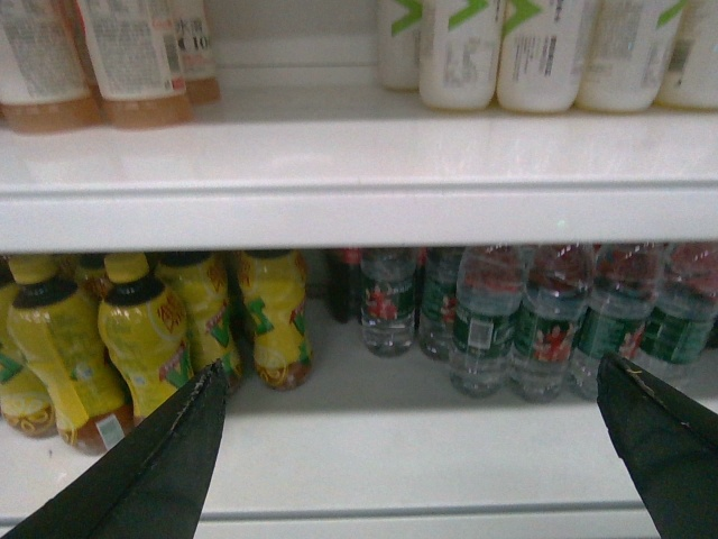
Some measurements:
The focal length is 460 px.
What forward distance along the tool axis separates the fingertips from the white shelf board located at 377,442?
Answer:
~8.9 inches
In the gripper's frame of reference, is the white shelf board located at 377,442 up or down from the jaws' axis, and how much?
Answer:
11.5 inches down
